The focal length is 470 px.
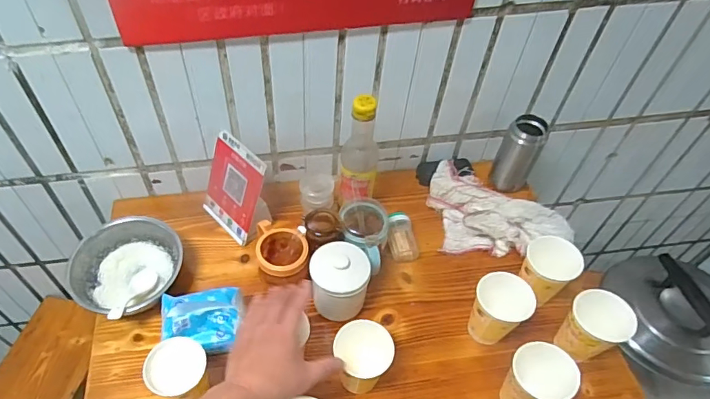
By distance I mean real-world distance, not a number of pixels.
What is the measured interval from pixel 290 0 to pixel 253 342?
1.500ft

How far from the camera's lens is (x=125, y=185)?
33.84 inches

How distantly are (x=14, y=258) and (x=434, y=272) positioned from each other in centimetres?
87.2

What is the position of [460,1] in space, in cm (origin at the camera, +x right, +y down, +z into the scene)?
(14.6, -28.1, 72.0)

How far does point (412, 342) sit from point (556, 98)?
509mm

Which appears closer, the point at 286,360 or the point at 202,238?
the point at 286,360

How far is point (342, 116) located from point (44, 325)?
837mm

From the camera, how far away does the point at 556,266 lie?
28.23 inches

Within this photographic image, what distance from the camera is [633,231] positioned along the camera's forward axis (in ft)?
4.30

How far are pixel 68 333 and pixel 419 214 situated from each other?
0.82m

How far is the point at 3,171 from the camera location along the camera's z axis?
30.71 inches

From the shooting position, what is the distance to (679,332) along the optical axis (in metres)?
1.04

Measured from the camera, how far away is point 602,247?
52.38 inches

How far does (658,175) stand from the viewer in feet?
3.76

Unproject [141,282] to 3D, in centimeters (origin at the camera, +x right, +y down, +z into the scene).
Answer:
(-35.4, 13.7, 74.3)

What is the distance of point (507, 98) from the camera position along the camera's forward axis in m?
0.88

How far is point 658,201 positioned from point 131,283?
3.966 ft

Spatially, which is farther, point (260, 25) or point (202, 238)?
point (202, 238)

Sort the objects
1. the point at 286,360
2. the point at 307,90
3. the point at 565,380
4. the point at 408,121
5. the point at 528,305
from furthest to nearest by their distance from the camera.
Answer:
the point at 408,121 > the point at 307,90 > the point at 528,305 > the point at 565,380 > the point at 286,360

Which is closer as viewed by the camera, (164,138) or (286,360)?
(286,360)

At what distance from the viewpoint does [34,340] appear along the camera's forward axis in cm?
98.7

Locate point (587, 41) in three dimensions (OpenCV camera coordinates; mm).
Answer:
(366, -248, 820)

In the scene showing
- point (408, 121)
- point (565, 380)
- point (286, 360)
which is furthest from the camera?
point (408, 121)
